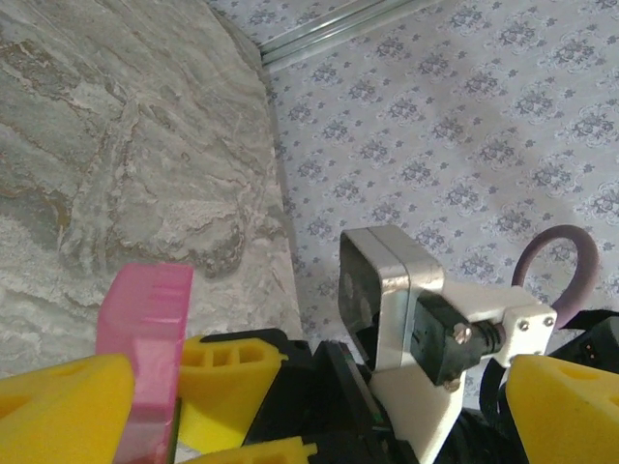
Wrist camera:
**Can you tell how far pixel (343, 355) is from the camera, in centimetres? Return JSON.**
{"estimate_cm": 17.4}

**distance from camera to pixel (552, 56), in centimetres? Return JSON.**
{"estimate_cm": 57.2}

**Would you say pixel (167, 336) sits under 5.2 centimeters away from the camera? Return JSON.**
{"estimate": false}

